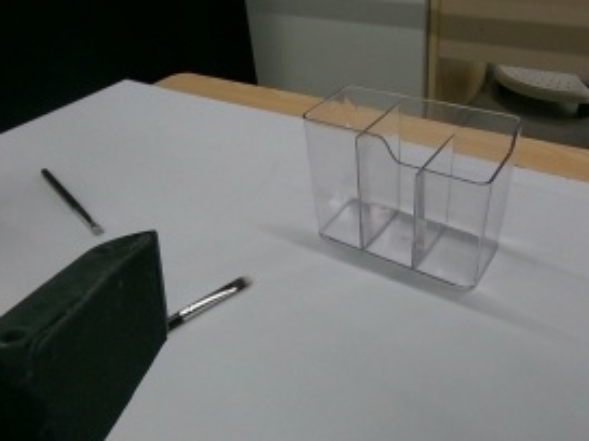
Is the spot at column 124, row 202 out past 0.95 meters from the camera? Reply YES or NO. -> NO
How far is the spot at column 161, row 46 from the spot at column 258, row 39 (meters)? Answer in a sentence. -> The vector from the spot at column 161, row 46 to the spot at column 258, row 39 has a length of 0.38 meters.
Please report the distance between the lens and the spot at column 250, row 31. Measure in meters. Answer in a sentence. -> From where the picture was taken, the spot at column 250, row 31 is about 1.83 meters away.
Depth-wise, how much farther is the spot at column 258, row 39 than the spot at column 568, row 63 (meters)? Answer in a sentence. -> Seen from the camera, the spot at column 258, row 39 lies further off than the spot at column 568, row 63 by about 0.57 meters.
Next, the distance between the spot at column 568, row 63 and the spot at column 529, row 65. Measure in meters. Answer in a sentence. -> Going straight from the spot at column 568, row 63 to the spot at column 529, row 65 covers 0.11 meters.
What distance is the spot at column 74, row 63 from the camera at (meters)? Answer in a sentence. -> The distance between the lens and the spot at column 74, row 63 is 1.46 meters.
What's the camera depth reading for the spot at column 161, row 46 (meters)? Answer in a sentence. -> The range from the camera to the spot at column 161, row 46 is 1.64 meters.
